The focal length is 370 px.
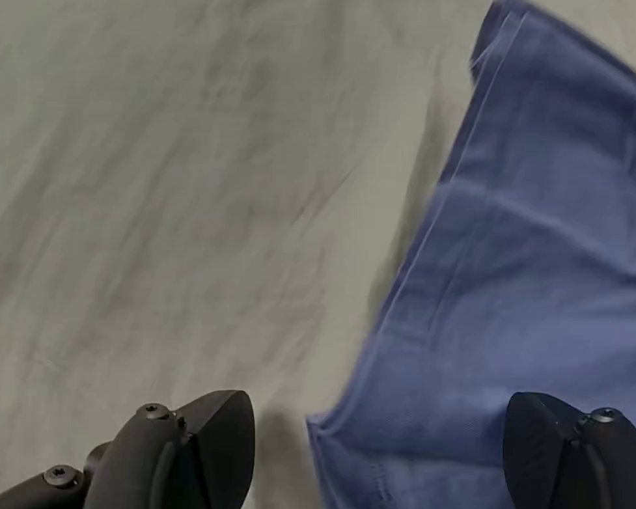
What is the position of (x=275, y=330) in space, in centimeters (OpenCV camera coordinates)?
(-1.6, 2.7, 13.0)

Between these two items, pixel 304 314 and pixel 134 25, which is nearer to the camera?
pixel 304 314

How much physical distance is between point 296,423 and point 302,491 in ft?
0.08

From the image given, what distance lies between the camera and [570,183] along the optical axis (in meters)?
0.16

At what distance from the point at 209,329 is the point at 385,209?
8.1 cm

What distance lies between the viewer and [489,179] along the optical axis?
0.509ft

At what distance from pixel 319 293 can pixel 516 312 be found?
8.5cm

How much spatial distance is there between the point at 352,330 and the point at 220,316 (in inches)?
1.88

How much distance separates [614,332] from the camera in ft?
0.44

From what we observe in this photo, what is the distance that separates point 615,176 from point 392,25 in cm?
16.1

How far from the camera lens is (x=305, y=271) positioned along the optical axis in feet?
0.45

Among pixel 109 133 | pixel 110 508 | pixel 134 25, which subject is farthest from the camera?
pixel 134 25

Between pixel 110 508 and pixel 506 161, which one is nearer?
pixel 110 508

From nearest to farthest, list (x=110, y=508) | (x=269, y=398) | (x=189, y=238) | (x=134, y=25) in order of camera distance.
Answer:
(x=110, y=508) → (x=269, y=398) → (x=189, y=238) → (x=134, y=25)

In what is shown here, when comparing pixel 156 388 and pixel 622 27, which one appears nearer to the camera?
pixel 156 388

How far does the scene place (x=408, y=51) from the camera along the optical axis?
0.599 ft

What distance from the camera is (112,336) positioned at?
12.9 centimetres

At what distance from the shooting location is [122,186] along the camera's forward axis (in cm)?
15.4

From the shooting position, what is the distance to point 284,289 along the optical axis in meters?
0.14

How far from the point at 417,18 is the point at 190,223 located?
18.2 cm

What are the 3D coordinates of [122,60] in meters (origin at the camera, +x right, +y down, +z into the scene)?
(-0.123, -0.112, 0.187)

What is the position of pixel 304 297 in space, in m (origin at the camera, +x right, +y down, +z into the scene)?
(-0.005, 0.016, 0.134)

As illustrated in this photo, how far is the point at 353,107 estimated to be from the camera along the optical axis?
0.17m
